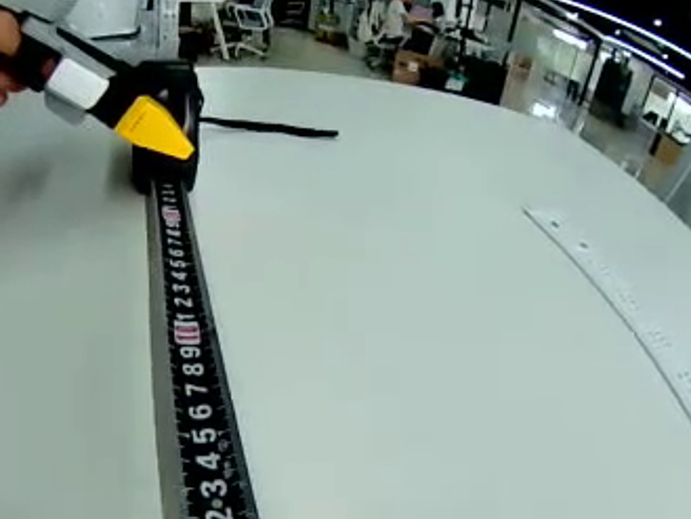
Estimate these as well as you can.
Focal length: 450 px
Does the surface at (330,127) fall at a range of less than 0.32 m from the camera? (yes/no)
No.
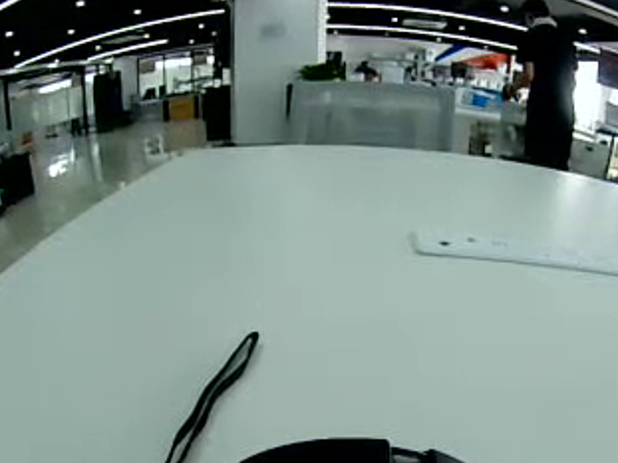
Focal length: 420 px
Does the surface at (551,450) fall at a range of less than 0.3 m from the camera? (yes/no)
Yes.
